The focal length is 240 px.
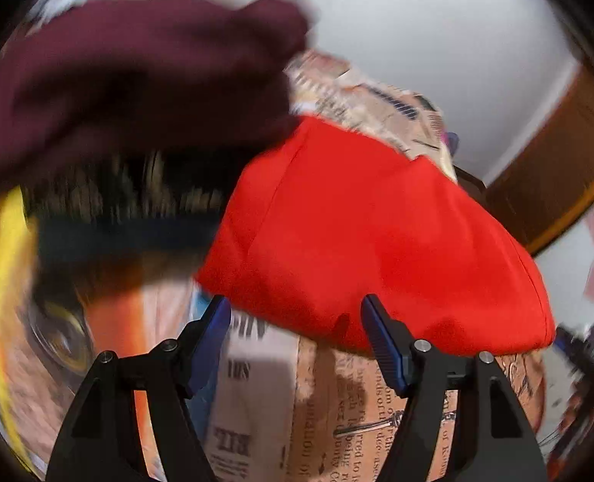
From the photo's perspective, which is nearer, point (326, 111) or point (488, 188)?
point (326, 111)

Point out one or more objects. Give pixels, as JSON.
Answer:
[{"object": "newspaper-print bedspread", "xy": [333, 412]}, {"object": "dark maroon garment", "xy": [134, 77]}, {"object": "bright red garment", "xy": [372, 237]}]

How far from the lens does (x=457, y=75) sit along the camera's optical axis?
0.90 metres

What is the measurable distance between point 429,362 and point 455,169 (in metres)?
2.08

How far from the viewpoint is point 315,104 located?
0.43 m

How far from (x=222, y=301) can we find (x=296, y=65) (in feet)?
1.84

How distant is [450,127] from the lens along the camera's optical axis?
4.075ft

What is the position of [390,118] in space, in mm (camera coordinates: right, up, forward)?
(237, 311, 506)

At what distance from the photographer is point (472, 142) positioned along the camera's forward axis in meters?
1.31

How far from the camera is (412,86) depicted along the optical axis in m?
1.05

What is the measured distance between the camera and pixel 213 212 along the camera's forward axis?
175mm

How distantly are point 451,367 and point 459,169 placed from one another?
2.09 metres

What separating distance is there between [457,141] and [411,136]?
0.91 metres

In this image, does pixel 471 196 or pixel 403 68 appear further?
pixel 471 196

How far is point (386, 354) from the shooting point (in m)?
0.08

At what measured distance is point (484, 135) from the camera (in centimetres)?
122.7

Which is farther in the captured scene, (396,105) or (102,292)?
(396,105)

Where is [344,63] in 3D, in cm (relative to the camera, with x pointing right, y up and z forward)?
(13.5, 50.6, 52.2)
